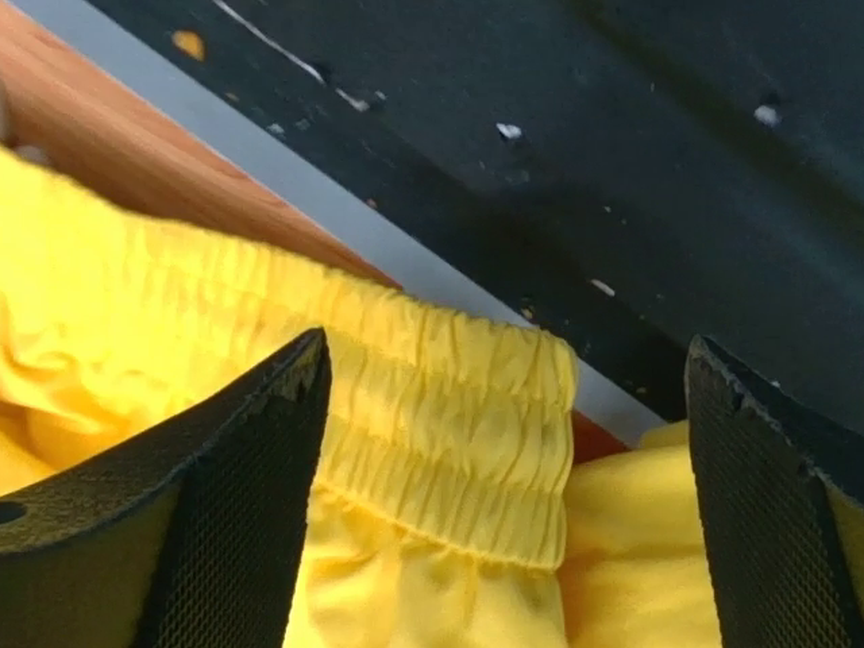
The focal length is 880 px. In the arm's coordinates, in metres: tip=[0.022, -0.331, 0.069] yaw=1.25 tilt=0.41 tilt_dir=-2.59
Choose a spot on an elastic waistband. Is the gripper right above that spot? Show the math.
Elastic waistband: at (446, 420)
Where the gripper would land: (593, 190)
Gap right in the picture ≈ -0.019 m
Gap up in the picture ≈ -0.037 m
Picture right, in the arm's axes = (cos(yaw), sin(yaw)) = (cos(1.25), sin(1.25)) = (0.315, 0.949)
Picture up, in the arm's axes = (-sin(yaw), cos(yaw)) = (-0.949, 0.315)
Move = gap right * picture right + gap up * picture up = -0.019 * (0.315, 0.949) + (-0.037) * (-0.949, 0.315) = (0.029, -0.030) m
Target = tip + move = (0.022, -0.331) + (0.029, -0.030) = (0.051, -0.361) m
Distance to move = sqrt(0.029^2 + (-0.030)^2) = 0.042 m
Lined up (within 0.02 m)? 0.042 >= 0.02, so no
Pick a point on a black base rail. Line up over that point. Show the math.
Black base rail: at (774, 77)
Where the gripper would land: (593, 190)
Gap right in the picture ≈ 0.033 m
Gap up in the picture ≈ 0.033 m
Picture right, in the arm's axes = (cos(yaw), sin(yaw)) = (cos(1.25), sin(1.25)) = (0.315, 0.949)
Picture up, in the arm's axes = (-sin(yaw), cos(yaw)) = (-0.949, 0.315)
Move = gap right * picture right + gap up * picture up = 0.033 * (0.315, 0.949) + 0.033 * (-0.949, 0.315) = (-0.021, 0.042) m
Target = tip + move = (0.022, -0.331) + (-0.021, 0.042) = (0.001, -0.289) m
Distance to move = sqrt((-0.021)^2 + 0.042^2) = 0.047 m
Lined up before the move (within 0.02 m)? 0.047 >= 0.02, so no
